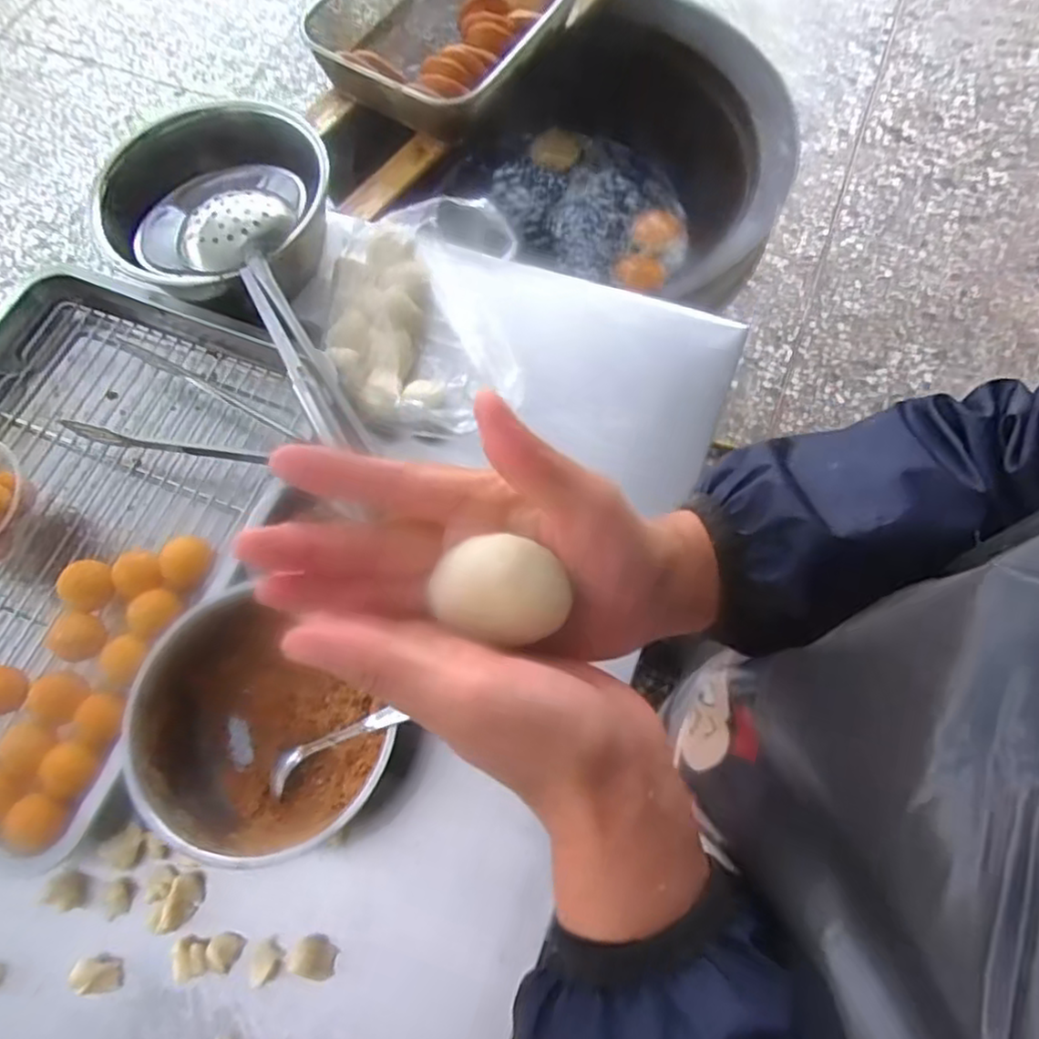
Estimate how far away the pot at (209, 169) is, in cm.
62.4
